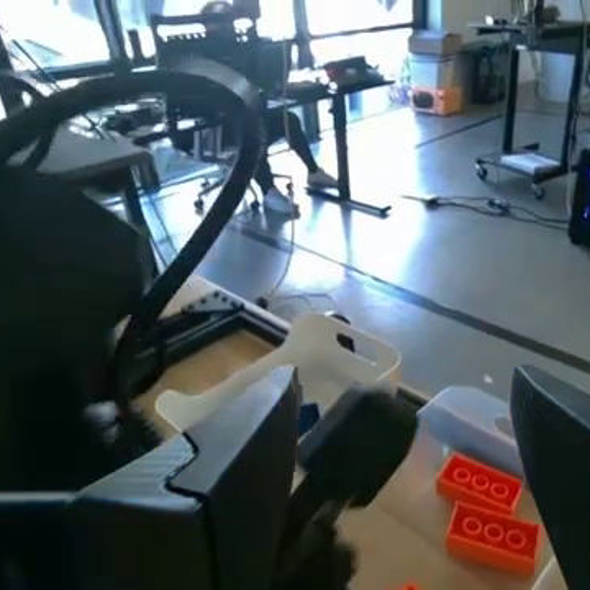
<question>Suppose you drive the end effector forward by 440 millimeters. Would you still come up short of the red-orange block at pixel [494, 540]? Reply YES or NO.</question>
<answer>NO</answer>
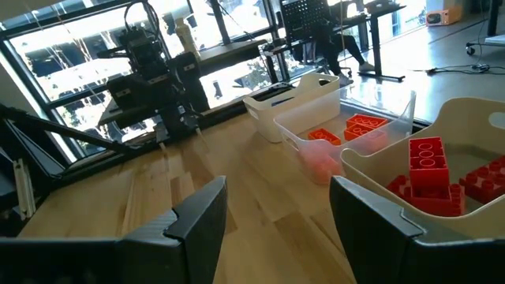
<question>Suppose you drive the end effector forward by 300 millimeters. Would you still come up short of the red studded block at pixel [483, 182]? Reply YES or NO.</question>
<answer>NO</answer>
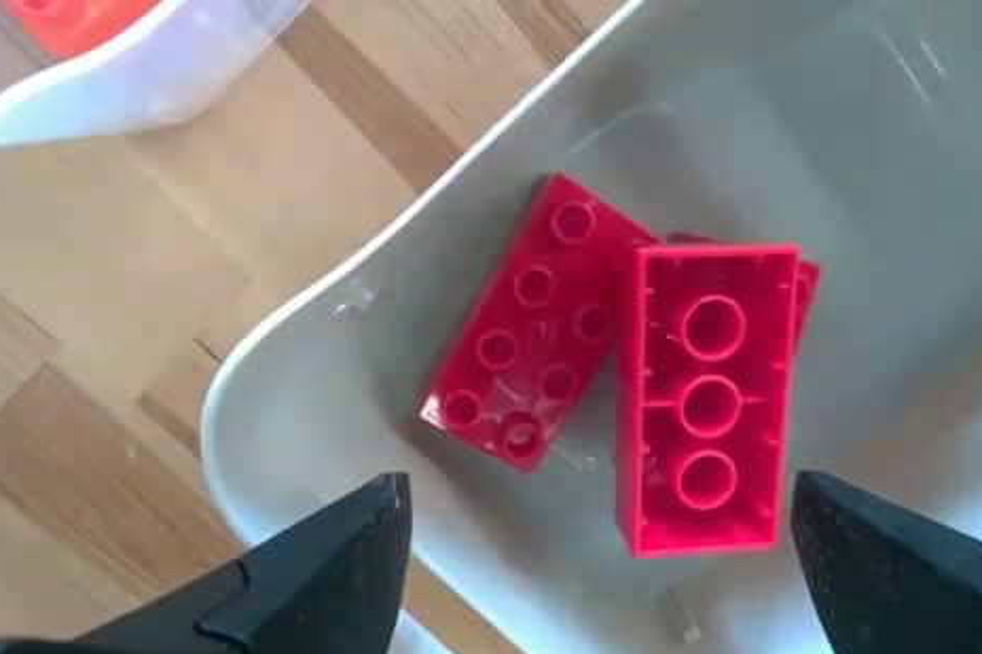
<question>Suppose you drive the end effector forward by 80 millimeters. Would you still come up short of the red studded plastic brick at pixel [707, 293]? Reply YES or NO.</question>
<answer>NO</answer>
